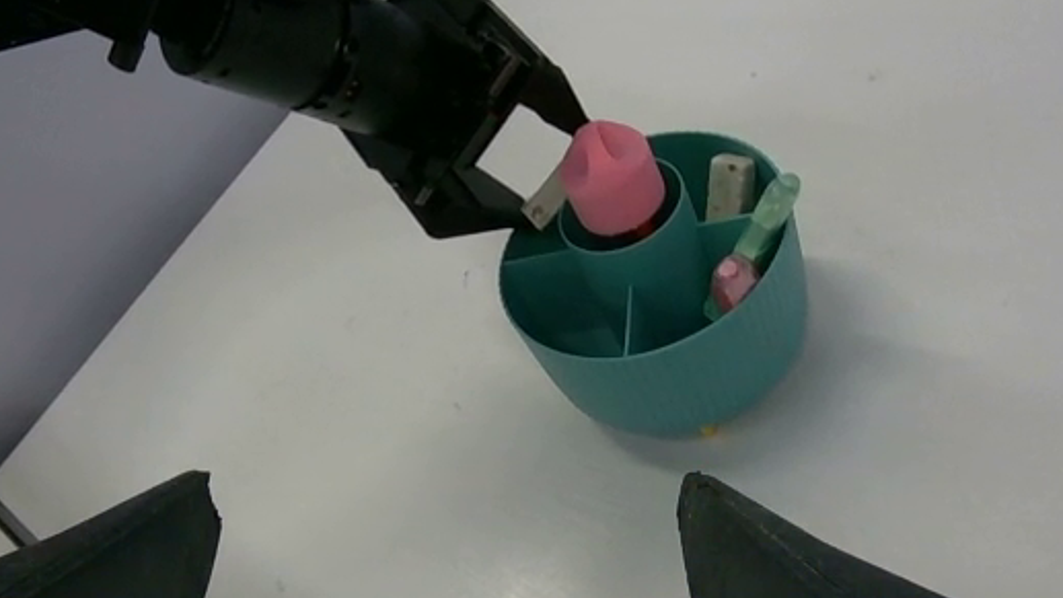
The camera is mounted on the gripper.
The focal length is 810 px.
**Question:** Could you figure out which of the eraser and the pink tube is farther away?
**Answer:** Between the eraser and the pink tube, the object deeper in the scene is the eraser.

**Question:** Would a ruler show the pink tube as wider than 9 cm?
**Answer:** No.

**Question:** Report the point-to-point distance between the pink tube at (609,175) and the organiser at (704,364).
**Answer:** From the pink tube to the organiser it is 9.5 cm.

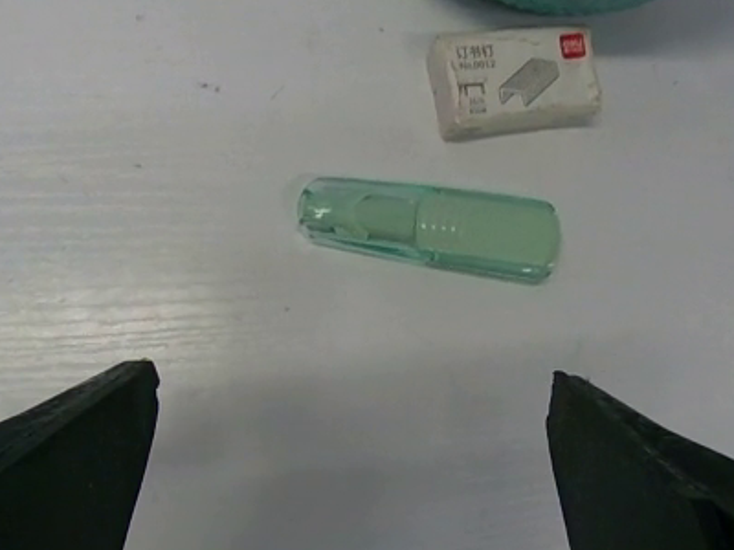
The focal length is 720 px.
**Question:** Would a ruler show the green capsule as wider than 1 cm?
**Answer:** Yes.

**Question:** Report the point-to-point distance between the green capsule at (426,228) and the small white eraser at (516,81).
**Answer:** From the green capsule to the small white eraser it is 5.8 cm.

